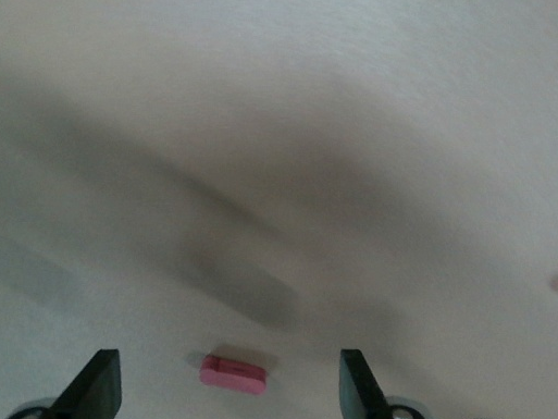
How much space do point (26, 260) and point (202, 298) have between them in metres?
0.07

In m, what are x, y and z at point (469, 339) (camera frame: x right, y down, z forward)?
(0.076, 0.052, 0.174)

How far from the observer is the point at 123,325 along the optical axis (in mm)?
176

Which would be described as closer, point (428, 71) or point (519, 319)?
point (428, 71)

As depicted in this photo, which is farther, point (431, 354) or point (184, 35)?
point (431, 354)

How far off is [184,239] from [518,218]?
12.3cm

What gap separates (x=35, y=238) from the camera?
163mm

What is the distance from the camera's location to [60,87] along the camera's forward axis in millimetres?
143

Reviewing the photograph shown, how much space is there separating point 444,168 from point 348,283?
0.182 feet

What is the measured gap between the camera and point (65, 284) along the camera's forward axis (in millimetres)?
170

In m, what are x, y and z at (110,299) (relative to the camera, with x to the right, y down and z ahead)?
(-0.070, 0.037, 0.172)

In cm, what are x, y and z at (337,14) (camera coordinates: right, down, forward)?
(1.9, -6.2, 13.4)

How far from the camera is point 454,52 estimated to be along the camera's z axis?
5.40 inches

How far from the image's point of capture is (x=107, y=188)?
0.15 meters

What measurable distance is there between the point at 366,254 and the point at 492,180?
51 millimetres

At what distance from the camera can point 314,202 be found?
0.16 m

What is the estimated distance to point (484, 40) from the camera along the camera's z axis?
13.6 centimetres

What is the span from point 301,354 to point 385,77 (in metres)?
0.11

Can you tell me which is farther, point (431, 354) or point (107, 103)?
point (431, 354)

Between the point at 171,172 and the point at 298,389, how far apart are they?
0.11m

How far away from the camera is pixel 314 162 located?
5.92 inches
